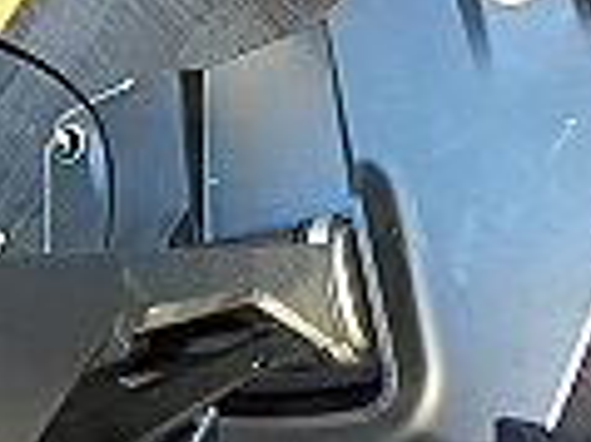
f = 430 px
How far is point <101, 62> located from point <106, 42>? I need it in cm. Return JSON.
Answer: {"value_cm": 4.4}
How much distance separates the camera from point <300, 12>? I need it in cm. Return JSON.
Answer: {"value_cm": 79.0}
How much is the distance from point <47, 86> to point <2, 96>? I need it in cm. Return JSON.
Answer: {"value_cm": 14.3}
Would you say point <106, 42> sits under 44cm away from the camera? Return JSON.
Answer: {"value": false}
